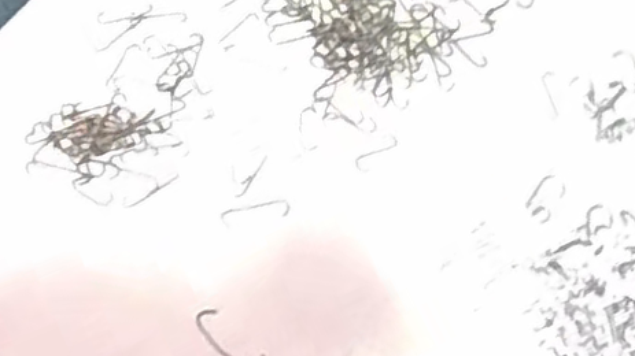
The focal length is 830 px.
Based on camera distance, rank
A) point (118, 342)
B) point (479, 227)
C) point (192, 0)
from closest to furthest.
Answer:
point (118, 342) < point (479, 227) < point (192, 0)

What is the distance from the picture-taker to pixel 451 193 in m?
0.54

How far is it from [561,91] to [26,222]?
14.51 inches

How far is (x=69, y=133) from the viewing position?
540 millimetres

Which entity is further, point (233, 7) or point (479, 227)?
point (233, 7)

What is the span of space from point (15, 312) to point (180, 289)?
9.5 centimetres

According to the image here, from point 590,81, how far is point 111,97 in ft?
1.09

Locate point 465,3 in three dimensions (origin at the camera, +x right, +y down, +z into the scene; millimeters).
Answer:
(111, -131, 622)

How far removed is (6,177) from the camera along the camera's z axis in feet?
1.72

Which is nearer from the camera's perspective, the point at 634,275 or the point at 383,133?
the point at 634,275

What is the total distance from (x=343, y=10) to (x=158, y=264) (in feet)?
0.78

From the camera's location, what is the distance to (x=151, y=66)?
574 mm

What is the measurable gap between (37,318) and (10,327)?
16mm

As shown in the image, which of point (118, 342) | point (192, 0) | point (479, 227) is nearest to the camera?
point (118, 342)

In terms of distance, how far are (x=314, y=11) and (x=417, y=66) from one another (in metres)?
0.09

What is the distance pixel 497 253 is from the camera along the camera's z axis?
51.3cm

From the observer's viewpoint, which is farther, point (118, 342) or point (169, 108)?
point (169, 108)

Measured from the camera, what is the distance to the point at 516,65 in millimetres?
591

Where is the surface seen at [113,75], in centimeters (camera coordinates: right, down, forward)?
(-14.0, -7.0, 56.6)

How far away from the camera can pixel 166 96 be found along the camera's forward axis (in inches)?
22.09

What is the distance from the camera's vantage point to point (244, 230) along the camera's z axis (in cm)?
51.6

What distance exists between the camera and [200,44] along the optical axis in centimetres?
58.9

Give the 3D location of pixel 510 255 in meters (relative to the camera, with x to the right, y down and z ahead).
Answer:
(0.120, 0.048, 0.513)
